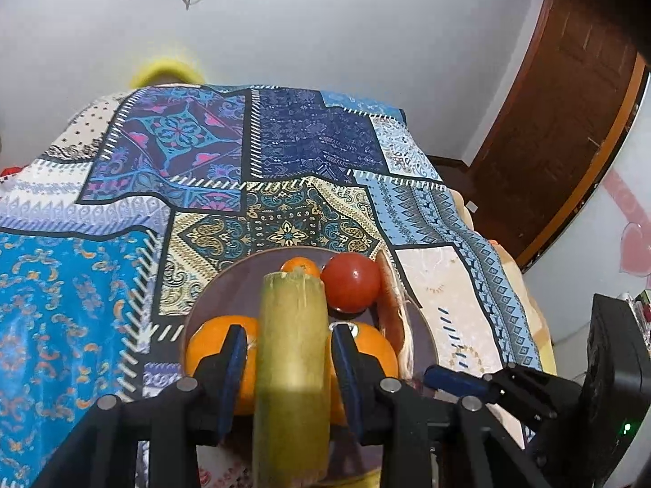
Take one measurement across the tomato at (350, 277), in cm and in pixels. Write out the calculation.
True size: about 4.8 cm
Endpoints: (350, 252), (350, 313)
Apparent size = 313 - 252 = 61 px
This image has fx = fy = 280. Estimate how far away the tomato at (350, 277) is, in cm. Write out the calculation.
Distance from the camera = focal length * true size / apparent size = 280 * 4.8 / 61 = 22.0 cm
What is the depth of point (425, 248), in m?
0.305
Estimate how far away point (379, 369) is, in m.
0.086
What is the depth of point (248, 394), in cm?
13.6
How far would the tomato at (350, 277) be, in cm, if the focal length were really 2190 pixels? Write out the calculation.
Distance from the camera = focal length * true size / apparent size = 2190 * 4.8 / 61 = 172.3 cm
